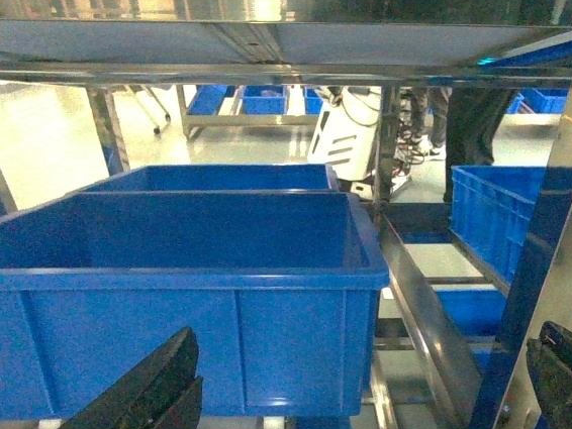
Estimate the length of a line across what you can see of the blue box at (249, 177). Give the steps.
True span: about 48.9 cm
Edge pixels: (108, 178), (335, 177)
Span in pixels = sqrt((335 - 108)^2 + (178 - 177)^2) = 227 px
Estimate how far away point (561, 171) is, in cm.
25.4
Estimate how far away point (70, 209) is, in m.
0.64
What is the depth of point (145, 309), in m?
0.37
